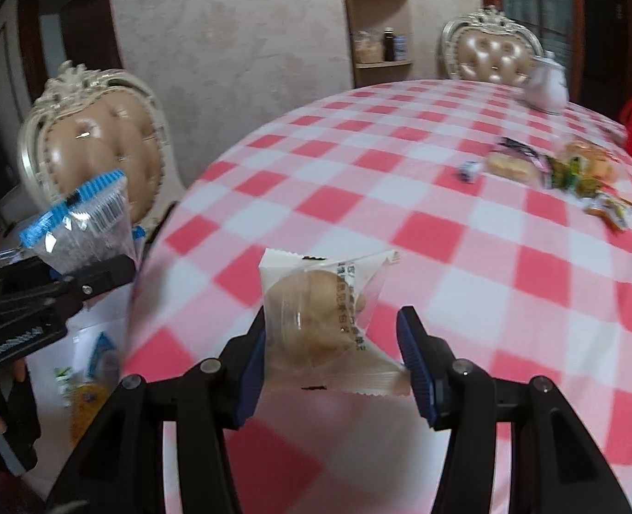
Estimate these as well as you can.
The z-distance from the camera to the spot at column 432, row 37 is 103.1 cm.
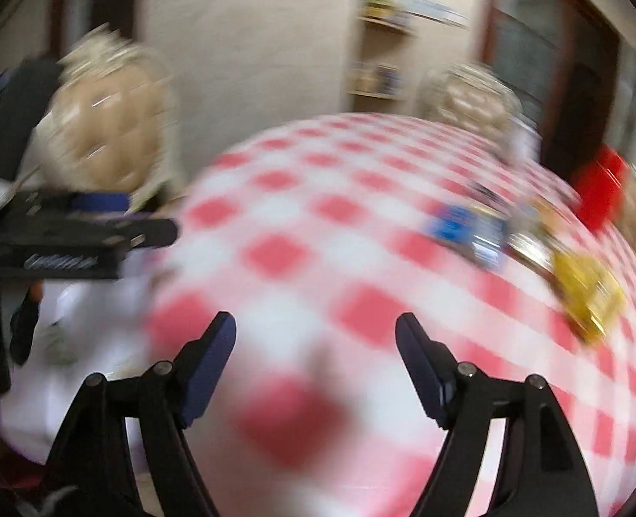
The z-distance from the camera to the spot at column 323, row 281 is 24.5 cm.
